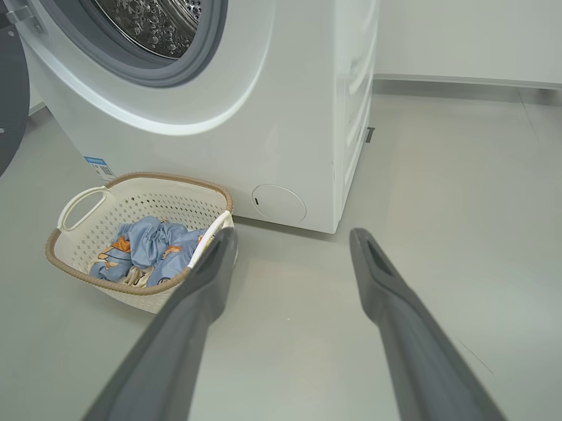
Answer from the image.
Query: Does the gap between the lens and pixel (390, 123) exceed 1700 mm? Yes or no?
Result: No.
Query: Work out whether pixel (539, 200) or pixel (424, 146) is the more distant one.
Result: Pixel (424, 146).
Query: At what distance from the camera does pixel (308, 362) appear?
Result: About 417 mm.
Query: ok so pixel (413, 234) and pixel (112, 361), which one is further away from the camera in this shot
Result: Pixel (413, 234).
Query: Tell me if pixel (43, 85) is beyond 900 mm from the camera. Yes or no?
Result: No.
